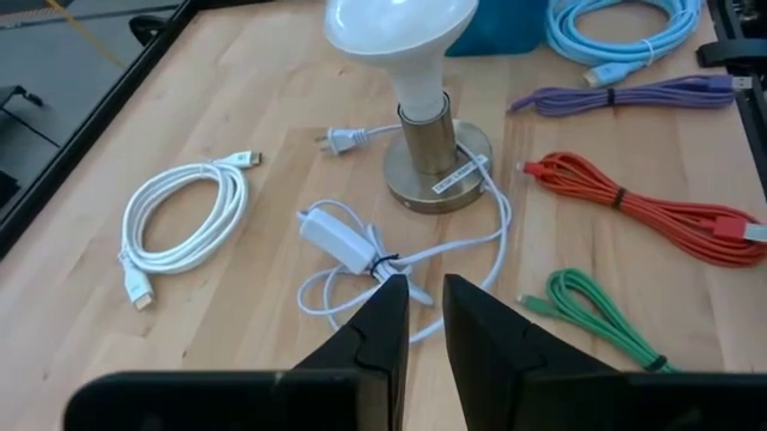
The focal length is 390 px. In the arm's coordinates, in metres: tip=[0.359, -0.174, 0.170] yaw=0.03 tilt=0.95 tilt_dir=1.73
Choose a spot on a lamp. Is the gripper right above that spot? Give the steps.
Lamp: at (414, 72)
Going straight down, the gripper lands at: (450, 397)
Gap right in the picture ≈ -0.001 m
Gap up in the picture ≈ 0.160 m
Picture right, in the arm's axes = (cos(yaw), sin(yaw)) = (cos(0.03), sin(0.03)) = (1.000, 0.030)
Picture up, in the arm's axes = (-sin(yaw), cos(yaw)) = (-0.030, 1.000)
Move = gap right * picture right + gap up * picture up = -0.001 * (1.000, 0.030) + 0.160 * (-0.030, 1.000) = (-0.006, 0.160) m
New position = tip + move = (0.359, -0.174) + (-0.006, 0.160) = (0.353, -0.014) m
Distance to move = sqrt((-0.006)^2 + 0.160^2) = 0.160 m
Lined up (within 0.02 m)? 0.160 >= 0.02, so no
